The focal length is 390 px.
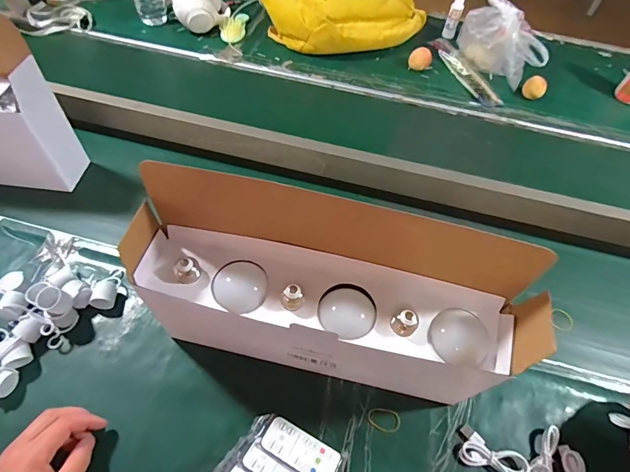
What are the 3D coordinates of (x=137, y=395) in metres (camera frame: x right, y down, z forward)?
(-0.210, 0.189, 0.458)

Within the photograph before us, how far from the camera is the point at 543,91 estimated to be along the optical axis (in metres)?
0.841

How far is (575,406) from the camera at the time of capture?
1.579ft

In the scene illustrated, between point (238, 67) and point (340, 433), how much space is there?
766 mm

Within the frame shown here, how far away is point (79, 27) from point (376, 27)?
2.241 ft

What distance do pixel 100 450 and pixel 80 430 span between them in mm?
42

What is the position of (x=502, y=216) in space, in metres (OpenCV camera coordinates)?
(0.318, -0.033, 0.660)

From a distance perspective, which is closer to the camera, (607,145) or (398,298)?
(398,298)

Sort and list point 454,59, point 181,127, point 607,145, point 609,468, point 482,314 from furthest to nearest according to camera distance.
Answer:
point 454,59, point 607,145, point 181,127, point 609,468, point 482,314

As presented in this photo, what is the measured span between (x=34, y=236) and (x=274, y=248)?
41.9 cm

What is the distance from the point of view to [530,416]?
46.9cm

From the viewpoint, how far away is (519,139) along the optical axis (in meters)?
0.801

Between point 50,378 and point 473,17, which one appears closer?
point 50,378

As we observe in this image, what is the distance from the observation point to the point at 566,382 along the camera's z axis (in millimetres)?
497

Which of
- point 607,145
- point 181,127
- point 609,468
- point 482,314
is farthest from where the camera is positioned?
point 607,145

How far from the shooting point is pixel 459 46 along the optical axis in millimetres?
942

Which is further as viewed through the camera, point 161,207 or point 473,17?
point 473,17

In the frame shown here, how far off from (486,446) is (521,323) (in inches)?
7.33

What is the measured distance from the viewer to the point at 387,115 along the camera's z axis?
83.8 centimetres

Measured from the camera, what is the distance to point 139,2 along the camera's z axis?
0.890 m

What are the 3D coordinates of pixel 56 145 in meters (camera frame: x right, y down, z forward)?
(-0.411, -0.144, 0.617)

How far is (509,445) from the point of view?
452 millimetres

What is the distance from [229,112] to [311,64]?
221mm
